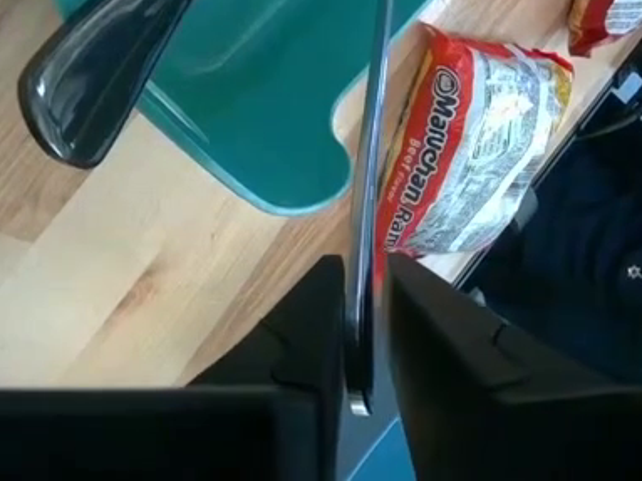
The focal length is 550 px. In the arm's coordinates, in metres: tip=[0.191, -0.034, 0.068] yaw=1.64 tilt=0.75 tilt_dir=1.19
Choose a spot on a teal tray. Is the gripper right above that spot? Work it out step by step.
Teal tray: at (217, 96)
Going straight down, the gripper lands at: (264, 192)
Gap right in the picture ≈ 0.013 m (measured parallel to the ground, though from here the point appears left of the landing spot)
Gap up in the picture ≈ 0.004 m
Picture right, in the arm's axes = (cos(yaw), sin(yaw)) = (cos(1.64), sin(1.64)) = (-0.069, 0.998)
Picture up, in the arm's axes = (-sin(yaw), cos(yaw)) = (-0.998, -0.069)
Move = gap right · picture right + gap up · picture up = 0.013 · (-0.069, 0.998) + 0.004 · (-0.998, -0.069) = (-0.005, 0.013) m
Goal = tip + move = (0.191, -0.034) + (-0.005, 0.013) = (0.186, -0.021) m
Length of the move = √((-0.005)² + 0.013²) = 0.014 m
Lined up (within 0.02 m)? 0.014 < 0.02, so yes
